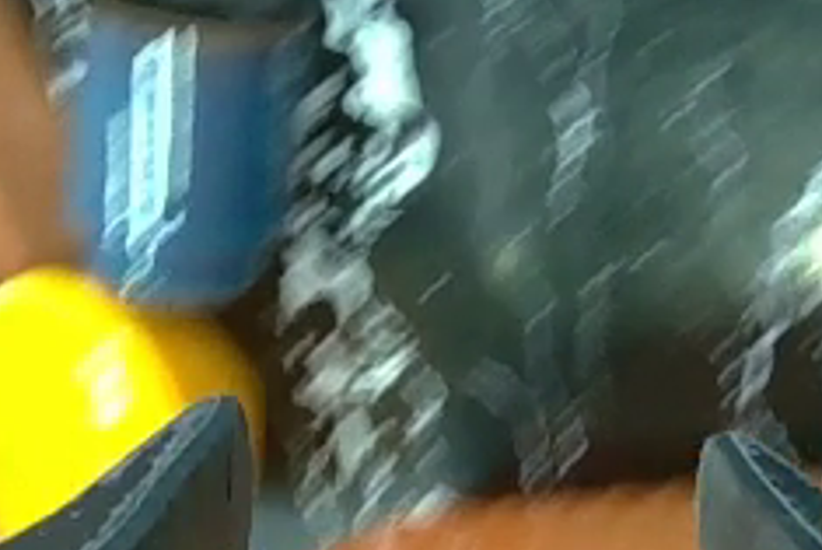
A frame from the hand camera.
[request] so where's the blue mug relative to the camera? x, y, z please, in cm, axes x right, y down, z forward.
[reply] [-7.6, -4.8, 36.3]
